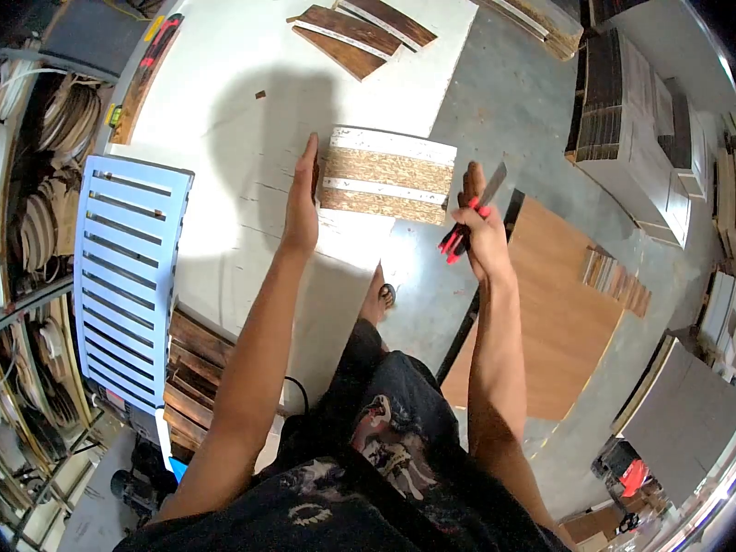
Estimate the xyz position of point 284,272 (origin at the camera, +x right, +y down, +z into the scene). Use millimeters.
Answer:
(-104, -5, 345)

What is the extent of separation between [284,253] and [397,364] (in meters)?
0.38

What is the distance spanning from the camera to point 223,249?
45.9cm

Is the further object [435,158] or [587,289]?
[587,289]

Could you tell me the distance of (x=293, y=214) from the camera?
334 millimetres

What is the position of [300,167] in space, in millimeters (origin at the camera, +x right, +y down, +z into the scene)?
(-78, -129, 311)

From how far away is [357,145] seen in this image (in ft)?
1.23

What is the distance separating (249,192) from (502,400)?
509 millimetres

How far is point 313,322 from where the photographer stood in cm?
49.9

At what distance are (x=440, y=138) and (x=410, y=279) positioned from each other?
2.345 ft

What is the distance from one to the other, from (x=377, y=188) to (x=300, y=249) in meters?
0.14

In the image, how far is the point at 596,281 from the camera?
44.70 inches

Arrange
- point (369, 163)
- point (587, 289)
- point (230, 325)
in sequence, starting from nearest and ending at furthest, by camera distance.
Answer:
point (369, 163) < point (230, 325) < point (587, 289)

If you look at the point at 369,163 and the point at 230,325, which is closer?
the point at 369,163

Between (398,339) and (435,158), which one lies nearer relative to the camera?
(435,158)

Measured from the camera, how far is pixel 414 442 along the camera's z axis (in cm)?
37.0

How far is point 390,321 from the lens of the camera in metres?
1.35

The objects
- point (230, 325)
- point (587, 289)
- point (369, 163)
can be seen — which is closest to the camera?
point (369, 163)

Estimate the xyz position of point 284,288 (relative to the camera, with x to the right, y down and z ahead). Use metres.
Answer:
(-0.105, 0.016, 0.349)

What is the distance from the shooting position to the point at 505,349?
34.3 centimetres

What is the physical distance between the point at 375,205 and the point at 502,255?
0.622 feet

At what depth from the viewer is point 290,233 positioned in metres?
0.34

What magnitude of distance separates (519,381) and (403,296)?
1.02 metres
